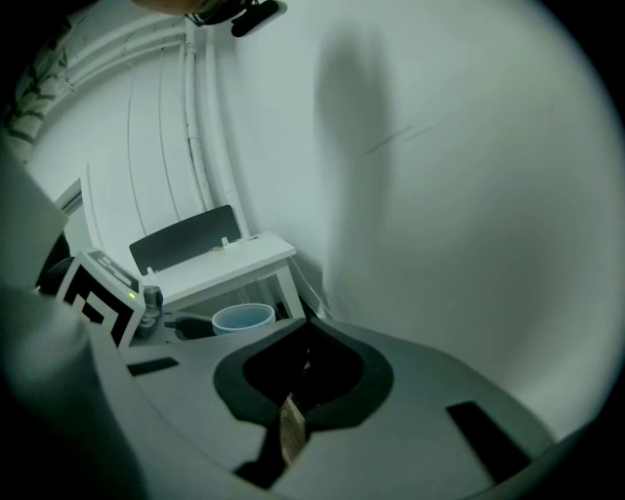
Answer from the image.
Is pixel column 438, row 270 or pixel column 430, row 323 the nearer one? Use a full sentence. Between pixel column 438, row 270 and pixel column 430, row 323, the one more in the foreground is pixel column 438, row 270.
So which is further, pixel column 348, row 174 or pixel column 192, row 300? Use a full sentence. Seen from the camera, of pixel column 348, row 174 and pixel column 192, row 300 the further one is pixel column 192, row 300.
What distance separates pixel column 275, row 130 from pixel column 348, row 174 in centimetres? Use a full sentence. The actual distance between pixel column 275, row 130 and pixel column 348, row 174 is close to 50.7cm.
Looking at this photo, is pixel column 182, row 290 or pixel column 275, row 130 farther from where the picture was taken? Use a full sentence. Comparing pixel column 275, row 130 and pixel column 182, row 290, the more distant object is pixel column 275, row 130.
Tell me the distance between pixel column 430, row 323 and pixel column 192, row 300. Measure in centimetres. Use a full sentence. The 3D distance between pixel column 430, row 323 and pixel column 192, row 300 comes to 67.1cm.
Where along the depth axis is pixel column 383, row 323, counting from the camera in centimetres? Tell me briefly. From the lens, pixel column 383, row 323 is about 39.1cm away.
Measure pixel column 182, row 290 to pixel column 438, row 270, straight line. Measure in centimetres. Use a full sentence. The straight-line distance between pixel column 182, row 290 and pixel column 438, row 270 is 65.7cm.
